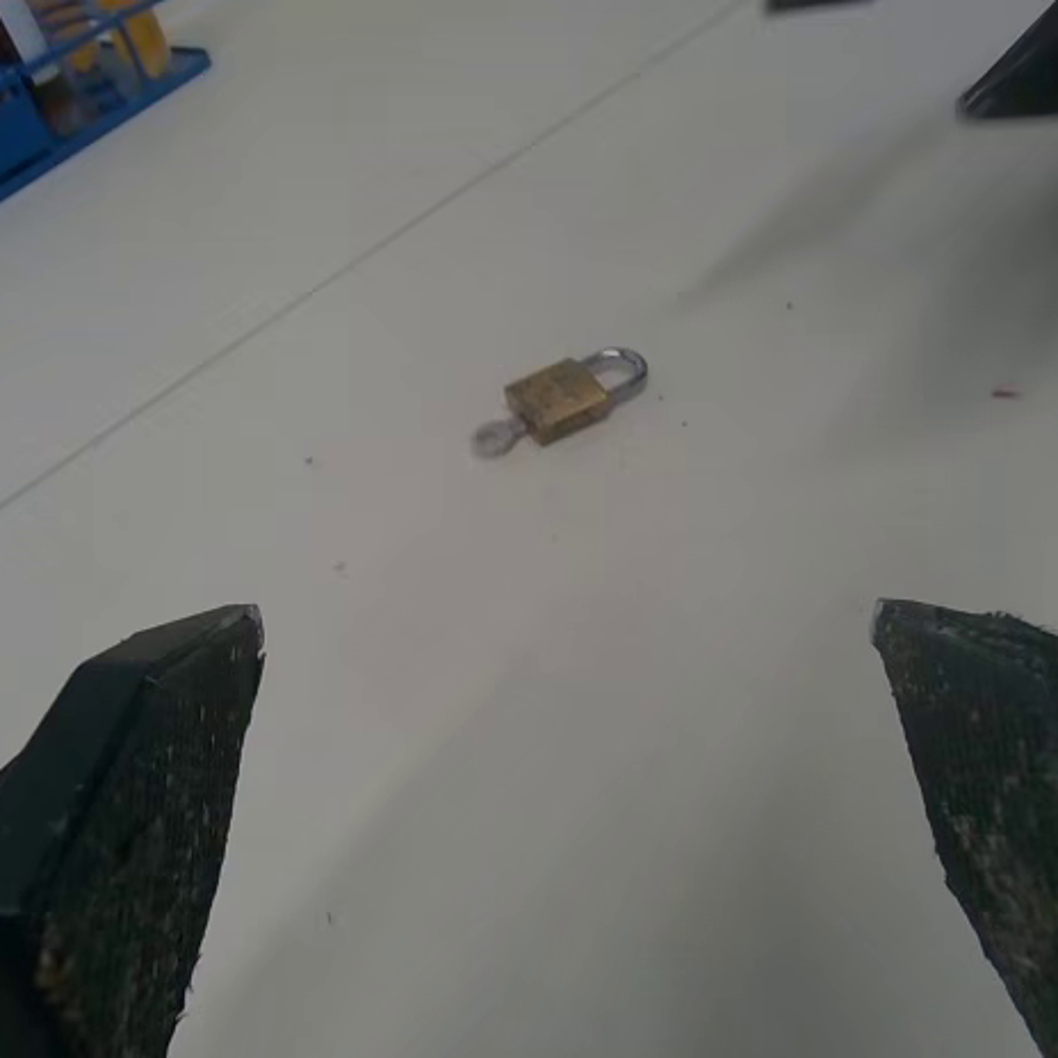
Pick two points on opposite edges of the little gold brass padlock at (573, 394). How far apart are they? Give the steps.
Physical size ≈ 5.6 cm
Endpoints: (475, 438), (643, 363)
Size in the image = √((643 - 475)² + (438 - 363)²) = 184 px
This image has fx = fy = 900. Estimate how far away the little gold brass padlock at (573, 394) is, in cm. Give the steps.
Depth = focal length × physical size / size in the image = 900 × 5.6 / 184 = 27.4 cm
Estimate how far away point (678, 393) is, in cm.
26.0
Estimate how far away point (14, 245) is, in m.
0.45
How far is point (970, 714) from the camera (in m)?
0.08
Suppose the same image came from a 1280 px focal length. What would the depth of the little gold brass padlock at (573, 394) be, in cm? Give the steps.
Depth = focal length × physical size / size in the image = 1280 × 5.6 / 184 = 39.0 cm
